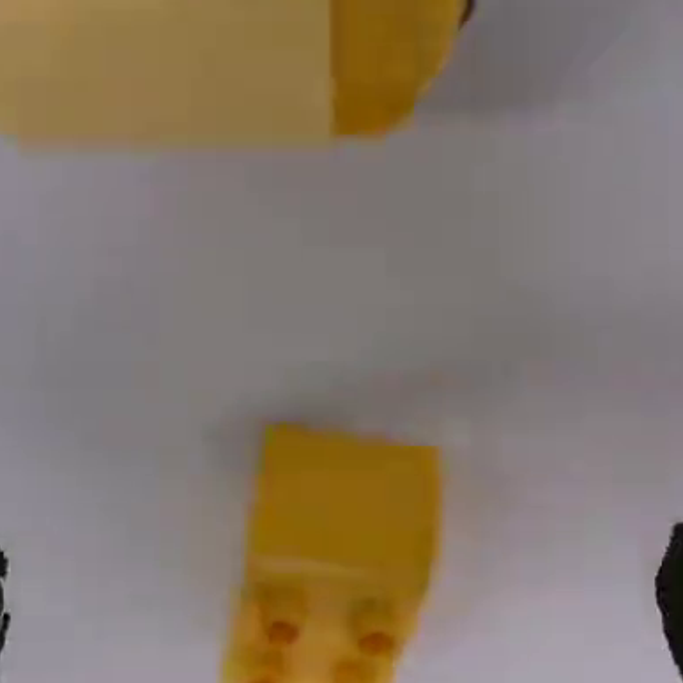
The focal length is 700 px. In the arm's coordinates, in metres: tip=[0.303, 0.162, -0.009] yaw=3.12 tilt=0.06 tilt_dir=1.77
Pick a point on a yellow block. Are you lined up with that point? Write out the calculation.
Yellow block: at (338, 542)
Where the gripper would land: (334, 465)
Offset right in the image ≈ 0.000 m
Offset up in the image ≈ -0.008 m
Image right, in the arm's axes = (cos(yaw), sin(yaw)) = (cos(3.12), sin(3.12)) = (-1.000, 0.022)
Image up, in the arm's axes = (-sin(yaw), cos(yaw)) = (-0.022, -1.000)
Move = offset right × image right + offset up × image up = 0.000 × (-1.000, 0.022) + (-0.008) × (-0.022, -1.000) = (0.000, 0.008) m
New position = tip + move = (0.303, 0.162) + (0.000, 0.008) = (0.303, 0.170) m
Length of the move = √(0.000² + 0.008²) = 0.008 m
Lined up (within 0.02 m)? 0.008 < 0.02, so yes
